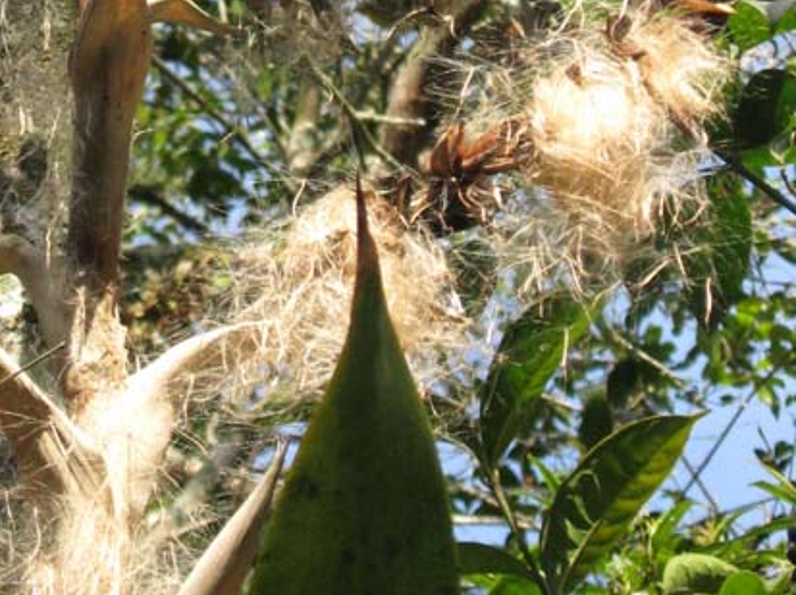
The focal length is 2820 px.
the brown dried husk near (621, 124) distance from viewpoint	124 centimetres
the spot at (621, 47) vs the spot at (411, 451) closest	the spot at (411, 451)
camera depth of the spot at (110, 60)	123 centimetres
